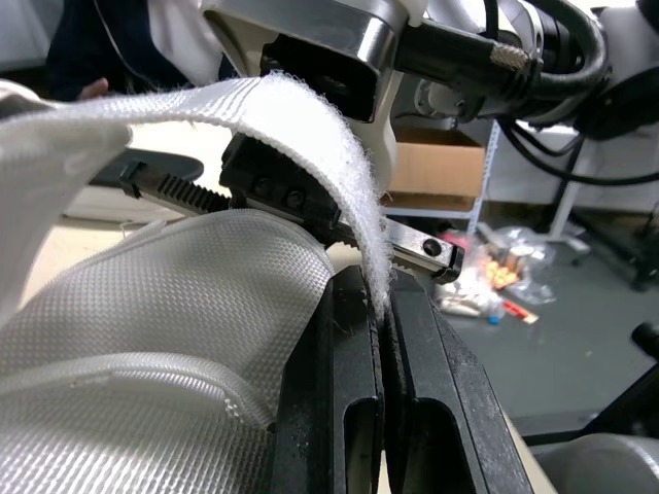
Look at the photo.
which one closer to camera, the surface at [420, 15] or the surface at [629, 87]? surface at [420, 15]
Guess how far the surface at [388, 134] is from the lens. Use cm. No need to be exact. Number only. 12
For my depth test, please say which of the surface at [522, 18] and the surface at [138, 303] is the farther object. surface at [522, 18]
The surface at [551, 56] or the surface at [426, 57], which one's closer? surface at [426, 57]
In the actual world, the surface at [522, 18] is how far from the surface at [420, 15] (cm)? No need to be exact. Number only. 16
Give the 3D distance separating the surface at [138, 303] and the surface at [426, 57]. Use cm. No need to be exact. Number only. 10
